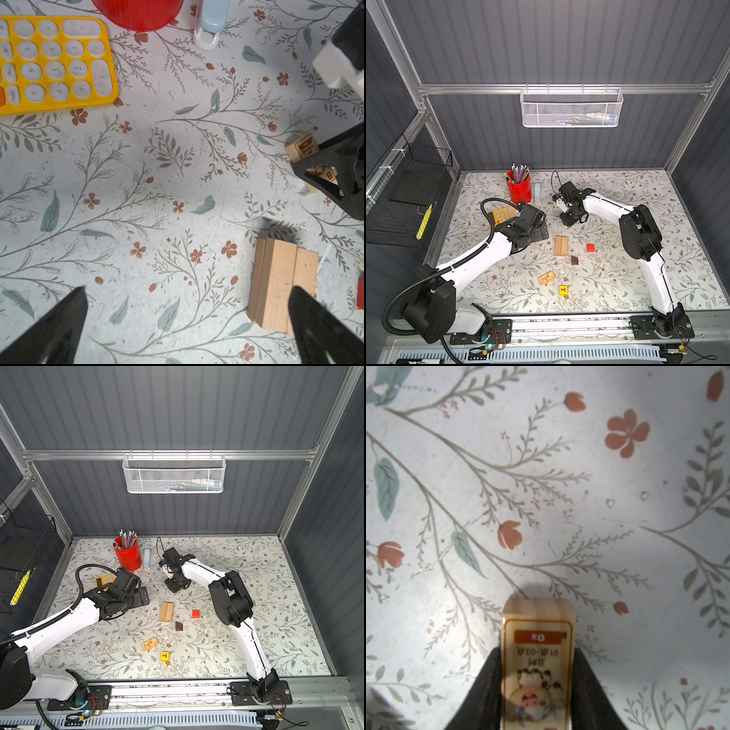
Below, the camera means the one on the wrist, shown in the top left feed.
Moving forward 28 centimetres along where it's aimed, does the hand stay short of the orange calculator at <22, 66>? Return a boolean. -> False
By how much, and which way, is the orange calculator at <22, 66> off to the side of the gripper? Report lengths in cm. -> 14 centimetres left
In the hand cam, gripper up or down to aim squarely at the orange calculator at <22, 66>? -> Up
